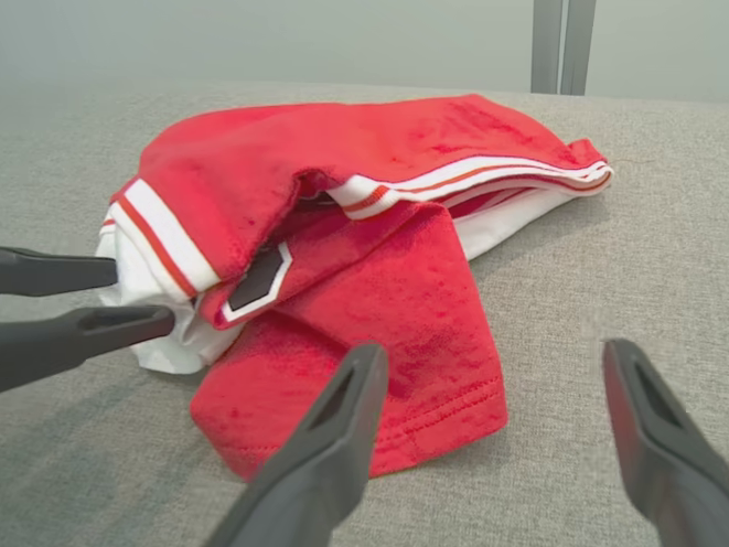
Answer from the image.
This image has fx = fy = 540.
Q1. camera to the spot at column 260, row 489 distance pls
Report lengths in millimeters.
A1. 78 mm

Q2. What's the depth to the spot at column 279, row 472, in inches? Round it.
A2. 3 in

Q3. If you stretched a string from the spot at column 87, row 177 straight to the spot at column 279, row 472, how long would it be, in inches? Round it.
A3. 15 in

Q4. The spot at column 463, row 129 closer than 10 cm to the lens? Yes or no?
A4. no

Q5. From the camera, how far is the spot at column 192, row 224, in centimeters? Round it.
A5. 21 cm

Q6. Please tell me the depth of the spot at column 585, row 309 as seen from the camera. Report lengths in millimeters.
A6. 240 mm

